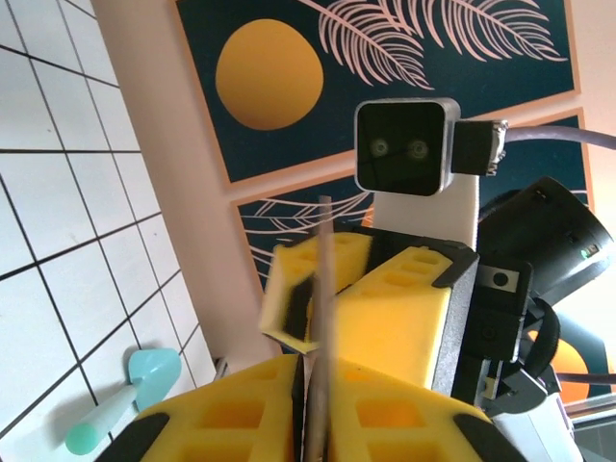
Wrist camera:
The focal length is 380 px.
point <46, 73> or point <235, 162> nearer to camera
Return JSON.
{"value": "point <46, 73>"}
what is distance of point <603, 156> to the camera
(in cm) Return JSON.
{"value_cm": 66.7}
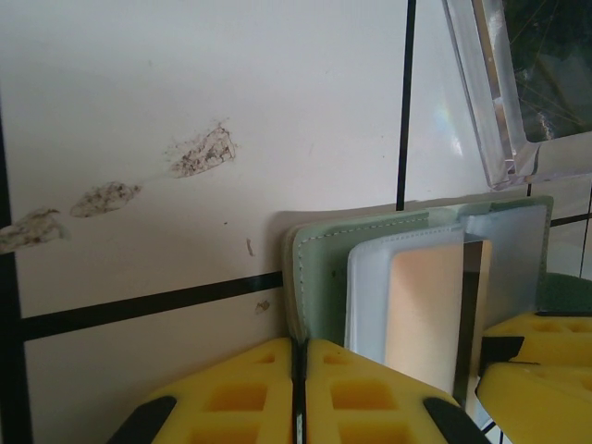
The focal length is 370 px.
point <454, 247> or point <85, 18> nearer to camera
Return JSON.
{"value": "point <85, 18>"}
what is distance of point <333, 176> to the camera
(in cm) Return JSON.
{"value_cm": 9.7}
